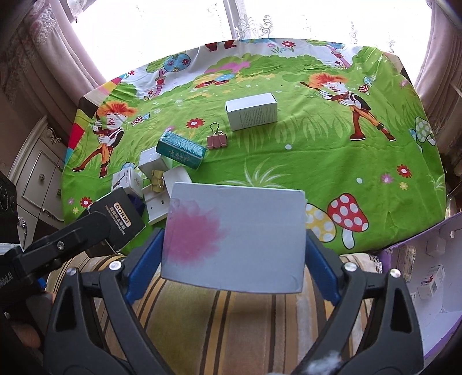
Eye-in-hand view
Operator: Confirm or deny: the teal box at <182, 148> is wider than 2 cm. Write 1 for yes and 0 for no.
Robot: 1
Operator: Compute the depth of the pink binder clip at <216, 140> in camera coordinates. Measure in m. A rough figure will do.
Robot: 0.28 m
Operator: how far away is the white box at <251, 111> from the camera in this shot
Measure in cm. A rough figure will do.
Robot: 27 cm
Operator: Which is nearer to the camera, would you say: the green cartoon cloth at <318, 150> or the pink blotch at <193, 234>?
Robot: the pink blotch
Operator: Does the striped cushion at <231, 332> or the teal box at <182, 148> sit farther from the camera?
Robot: the teal box
